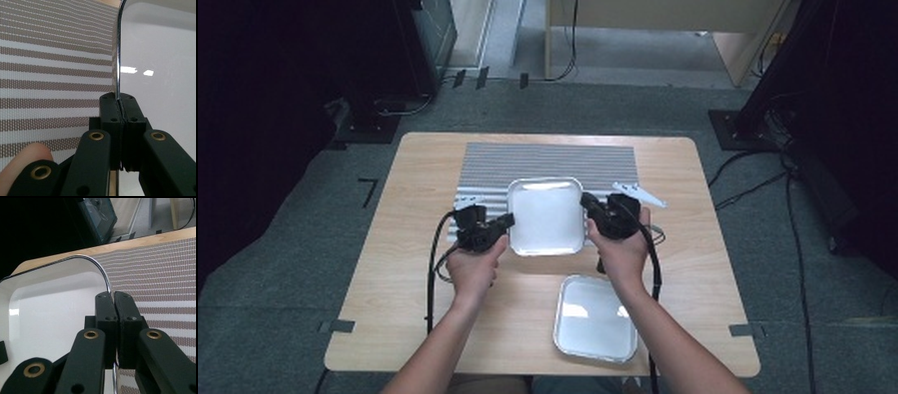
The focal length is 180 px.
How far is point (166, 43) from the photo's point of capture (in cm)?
15.7

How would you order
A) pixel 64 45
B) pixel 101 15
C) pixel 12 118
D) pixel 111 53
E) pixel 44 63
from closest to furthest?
pixel 12 118 < pixel 44 63 < pixel 64 45 < pixel 111 53 < pixel 101 15

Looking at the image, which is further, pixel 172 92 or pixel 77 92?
pixel 77 92

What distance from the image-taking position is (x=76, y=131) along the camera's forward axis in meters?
0.188

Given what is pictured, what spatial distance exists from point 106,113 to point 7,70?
149mm

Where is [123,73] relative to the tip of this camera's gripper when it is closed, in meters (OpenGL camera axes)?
(0.008, 0.026, -0.022)

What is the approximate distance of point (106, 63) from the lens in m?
0.266

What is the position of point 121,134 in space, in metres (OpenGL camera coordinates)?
(0.010, -0.016, -0.079)

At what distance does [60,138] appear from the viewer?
176 millimetres

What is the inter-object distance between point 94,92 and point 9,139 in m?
0.110

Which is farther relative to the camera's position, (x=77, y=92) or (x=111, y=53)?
(x=111, y=53)

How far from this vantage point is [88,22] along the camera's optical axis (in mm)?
301

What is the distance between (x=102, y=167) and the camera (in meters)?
0.055

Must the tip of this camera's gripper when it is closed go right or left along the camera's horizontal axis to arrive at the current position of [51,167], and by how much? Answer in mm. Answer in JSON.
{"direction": "left", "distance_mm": 26}

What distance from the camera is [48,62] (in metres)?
0.218

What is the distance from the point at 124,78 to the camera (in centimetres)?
13.5

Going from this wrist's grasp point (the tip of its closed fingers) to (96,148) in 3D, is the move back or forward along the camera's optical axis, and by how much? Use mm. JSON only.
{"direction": "back", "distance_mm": 50}

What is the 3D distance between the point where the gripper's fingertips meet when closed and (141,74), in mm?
46

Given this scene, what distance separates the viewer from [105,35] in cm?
30.3

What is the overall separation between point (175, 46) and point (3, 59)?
177 millimetres

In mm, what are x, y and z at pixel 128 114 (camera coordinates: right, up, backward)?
(14, -8, -82)

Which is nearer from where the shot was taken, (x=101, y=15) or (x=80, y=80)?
(x=80, y=80)

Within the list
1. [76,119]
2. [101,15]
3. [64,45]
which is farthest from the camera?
[101,15]

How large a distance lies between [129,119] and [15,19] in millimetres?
226

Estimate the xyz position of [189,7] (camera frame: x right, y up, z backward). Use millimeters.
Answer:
(78, 77, -148)

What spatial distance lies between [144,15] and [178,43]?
0.043 m
